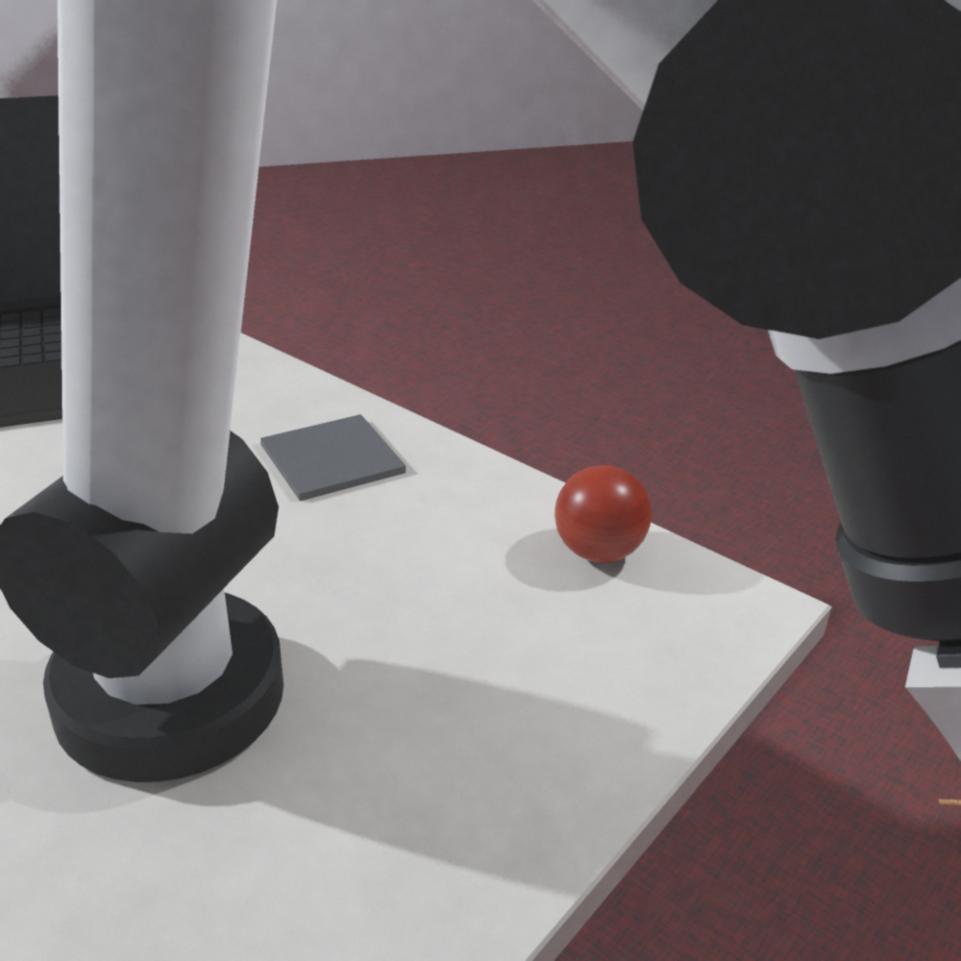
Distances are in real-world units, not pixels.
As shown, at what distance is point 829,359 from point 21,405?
0.75 metres

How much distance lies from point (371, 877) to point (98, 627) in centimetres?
18.9

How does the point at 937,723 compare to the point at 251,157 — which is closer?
the point at 937,723

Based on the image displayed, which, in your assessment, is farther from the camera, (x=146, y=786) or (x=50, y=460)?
(x=50, y=460)

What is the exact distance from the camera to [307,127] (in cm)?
403.9

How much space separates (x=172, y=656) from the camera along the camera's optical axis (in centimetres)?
57.9

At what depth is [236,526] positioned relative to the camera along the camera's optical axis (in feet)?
1.87

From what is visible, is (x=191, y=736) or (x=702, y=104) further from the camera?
(x=191, y=736)

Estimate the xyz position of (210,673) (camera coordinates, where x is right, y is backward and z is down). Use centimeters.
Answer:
(-15.3, -60.4, 10.9)

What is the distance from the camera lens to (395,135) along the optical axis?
4.17 meters

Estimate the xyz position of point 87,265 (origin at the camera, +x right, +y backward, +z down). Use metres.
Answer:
(-0.161, -0.438, -0.088)

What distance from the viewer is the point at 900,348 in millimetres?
328

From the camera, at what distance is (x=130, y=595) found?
0.51m

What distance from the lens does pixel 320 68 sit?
393.9 cm

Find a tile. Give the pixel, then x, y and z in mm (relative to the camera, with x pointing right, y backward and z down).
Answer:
(332, 456), at (-120, -859, -19)

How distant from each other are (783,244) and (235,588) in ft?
1.69

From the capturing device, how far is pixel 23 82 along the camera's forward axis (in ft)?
11.98

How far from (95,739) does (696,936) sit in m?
1.11
